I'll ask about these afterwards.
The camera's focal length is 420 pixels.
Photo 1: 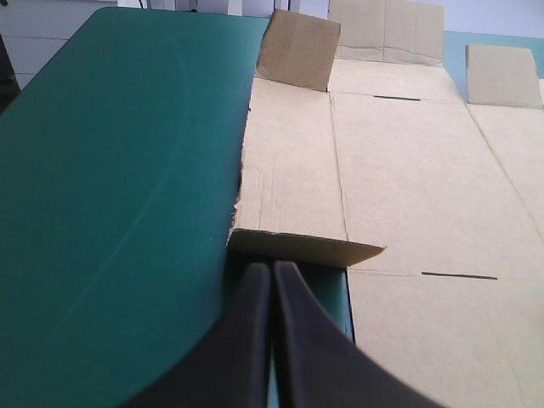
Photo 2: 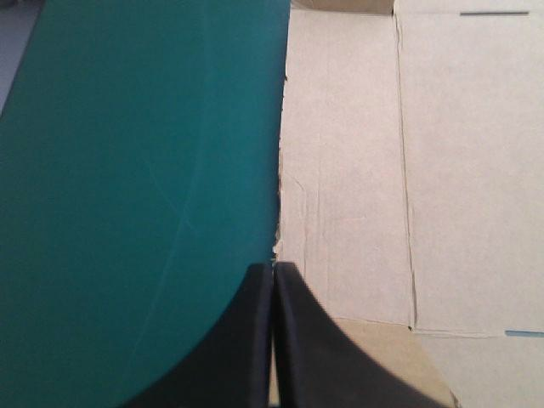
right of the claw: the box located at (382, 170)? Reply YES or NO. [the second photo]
YES.
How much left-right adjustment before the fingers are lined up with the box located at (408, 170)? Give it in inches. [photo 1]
6 inches right.
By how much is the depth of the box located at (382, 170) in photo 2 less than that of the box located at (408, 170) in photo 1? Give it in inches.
4 inches.
